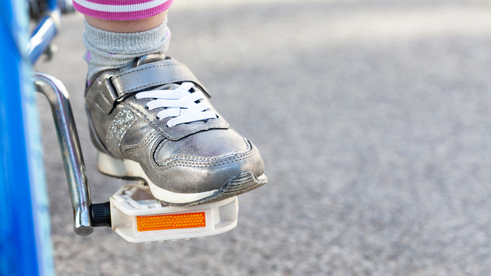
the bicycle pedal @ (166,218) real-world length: 0.089 m
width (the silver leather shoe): 0.081 m
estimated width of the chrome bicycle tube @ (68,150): 0.015 m
